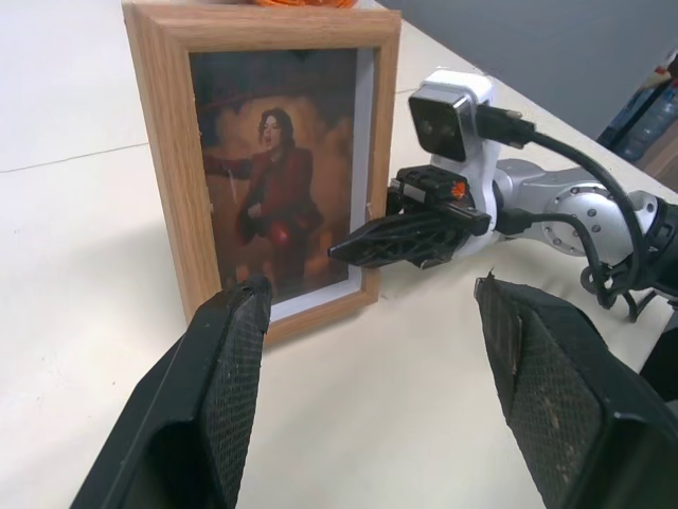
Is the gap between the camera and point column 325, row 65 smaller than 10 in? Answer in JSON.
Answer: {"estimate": true}
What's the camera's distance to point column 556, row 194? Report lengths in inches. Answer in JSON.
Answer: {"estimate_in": 10.9}
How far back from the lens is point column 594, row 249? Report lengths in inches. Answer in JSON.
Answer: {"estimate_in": 10.5}
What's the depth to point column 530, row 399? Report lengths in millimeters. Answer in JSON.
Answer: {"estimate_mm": 76}
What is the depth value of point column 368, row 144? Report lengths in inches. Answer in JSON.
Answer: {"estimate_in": 8.7}
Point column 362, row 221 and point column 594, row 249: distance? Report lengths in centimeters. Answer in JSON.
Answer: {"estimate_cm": 15.4}
